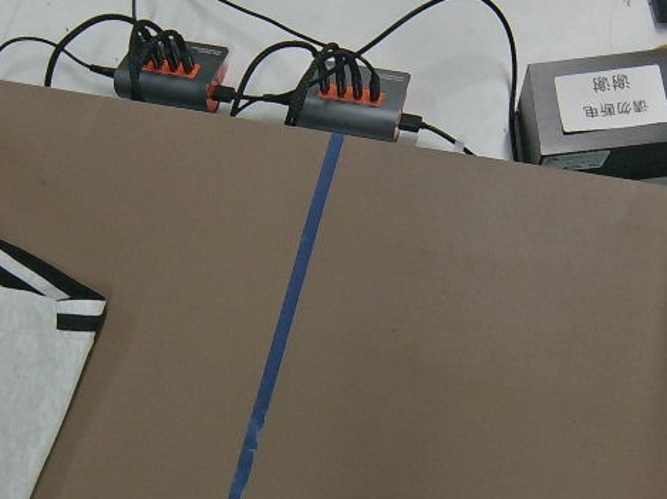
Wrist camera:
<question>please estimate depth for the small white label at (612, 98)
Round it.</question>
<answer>The camera is 50 centimetres from the small white label at (612, 98).</answer>
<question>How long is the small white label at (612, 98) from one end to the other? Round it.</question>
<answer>It's about 8 centimetres long.</answer>
